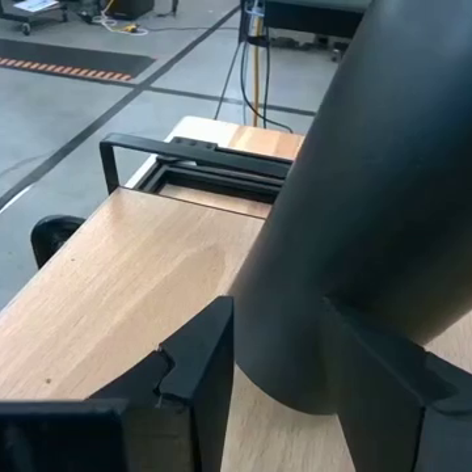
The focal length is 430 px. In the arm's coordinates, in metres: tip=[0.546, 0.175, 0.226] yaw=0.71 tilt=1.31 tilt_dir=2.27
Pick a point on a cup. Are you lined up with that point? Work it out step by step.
Cup: pixel (433, 171)
Where the gripper would land if lowered vertically: (267, 407)
Error right in the image ≈ 0.025 m
Error up in the image ≈ -0.006 m (measured parallel to the ground, though from here the point appears above the landing spot)
Image right, in the arm's axes = (cos(yaw), sin(yaw)) = (cos(0.71), sin(0.71)) = (0.758, 0.652)
Image up, in the arm's axes = (-sin(yaw), cos(yaw)) = (-0.652, 0.758)
Move = error right × image right + error up × image up = 0.025 × (0.758, 0.652) + (-0.006) × (-0.652, 0.758) = (0.023, 0.012) m
New position = tip + move = (0.546, 0.175) + (0.023, 0.012) = (0.569, 0.187) m
Distance to move = √(0.023² + 0.012²) = 0.026 m
Lined up (within 0.02 m)? 0.026 ≥ 0.02, so no
